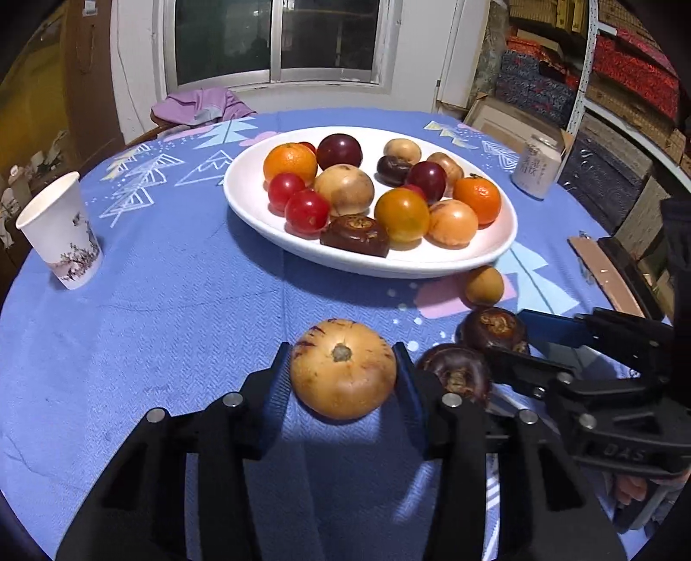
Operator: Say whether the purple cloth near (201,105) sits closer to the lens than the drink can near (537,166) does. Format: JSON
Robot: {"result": false}
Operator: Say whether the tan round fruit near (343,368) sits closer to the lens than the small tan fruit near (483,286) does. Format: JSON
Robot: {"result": true}
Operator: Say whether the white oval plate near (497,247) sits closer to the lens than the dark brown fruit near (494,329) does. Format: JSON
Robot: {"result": false}
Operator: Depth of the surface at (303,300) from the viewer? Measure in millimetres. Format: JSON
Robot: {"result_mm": 156}
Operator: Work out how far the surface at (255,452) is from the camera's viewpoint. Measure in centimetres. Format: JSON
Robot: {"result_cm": 6.1}
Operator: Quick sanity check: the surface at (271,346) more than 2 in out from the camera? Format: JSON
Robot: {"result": true}
